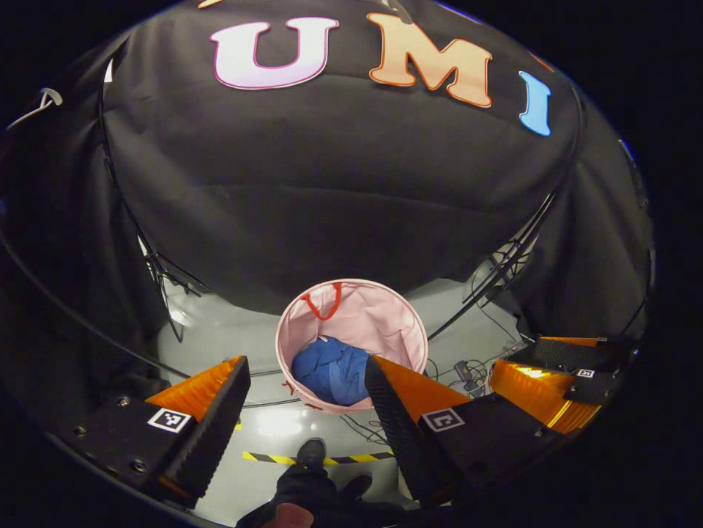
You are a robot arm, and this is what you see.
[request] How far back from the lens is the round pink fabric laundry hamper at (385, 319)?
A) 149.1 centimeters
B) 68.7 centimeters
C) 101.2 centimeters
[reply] B)
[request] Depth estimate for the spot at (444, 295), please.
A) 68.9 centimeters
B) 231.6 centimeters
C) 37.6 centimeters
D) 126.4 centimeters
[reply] D)
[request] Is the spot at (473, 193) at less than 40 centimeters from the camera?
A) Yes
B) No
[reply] B)
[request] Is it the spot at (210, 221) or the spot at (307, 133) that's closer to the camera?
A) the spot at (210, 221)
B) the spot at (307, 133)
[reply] B)
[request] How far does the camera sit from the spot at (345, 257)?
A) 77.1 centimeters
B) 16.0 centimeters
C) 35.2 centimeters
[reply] A)
